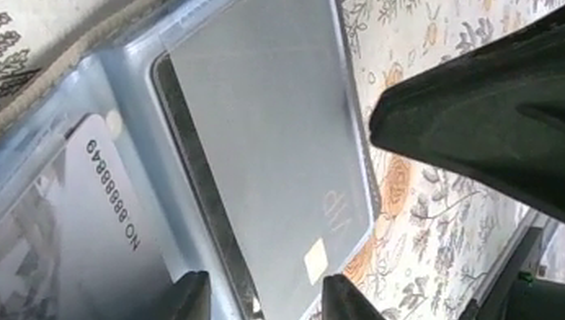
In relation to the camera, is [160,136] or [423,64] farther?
[423,64]

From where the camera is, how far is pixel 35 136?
0.107m

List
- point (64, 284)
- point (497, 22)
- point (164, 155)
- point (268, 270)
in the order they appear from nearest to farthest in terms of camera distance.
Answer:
1. point (64, 284)
2. point (164, 155)
3. point (268, 270)
4. point (497, 22)

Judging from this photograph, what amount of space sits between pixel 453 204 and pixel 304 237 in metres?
0.200

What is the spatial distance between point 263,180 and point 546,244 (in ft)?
1.605

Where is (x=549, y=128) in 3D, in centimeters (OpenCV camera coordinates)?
(6.5, -0.8, 17.3)

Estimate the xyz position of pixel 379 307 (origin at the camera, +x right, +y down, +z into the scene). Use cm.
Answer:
(3.9, 6.0, 28.0)

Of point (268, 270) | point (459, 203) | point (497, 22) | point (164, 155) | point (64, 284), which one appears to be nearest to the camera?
point (64, 284)

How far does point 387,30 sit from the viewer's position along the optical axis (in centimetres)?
25.0

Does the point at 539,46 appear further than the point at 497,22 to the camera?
No

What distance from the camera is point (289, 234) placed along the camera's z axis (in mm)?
167

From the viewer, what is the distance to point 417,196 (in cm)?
30.0

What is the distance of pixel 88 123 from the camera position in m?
0.114

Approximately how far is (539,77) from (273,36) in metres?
0.062

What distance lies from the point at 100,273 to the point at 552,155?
11.9cm

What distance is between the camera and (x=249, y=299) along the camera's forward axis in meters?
0.160

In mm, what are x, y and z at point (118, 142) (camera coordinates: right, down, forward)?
(-29, -3, 124)

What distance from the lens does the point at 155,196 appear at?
0.439 ft

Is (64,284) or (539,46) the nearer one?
(64,284)

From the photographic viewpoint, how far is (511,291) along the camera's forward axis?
0.476 m

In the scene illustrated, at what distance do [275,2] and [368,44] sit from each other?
0.092m

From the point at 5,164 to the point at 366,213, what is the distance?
0.387ft

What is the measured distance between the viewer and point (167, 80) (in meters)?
0.127
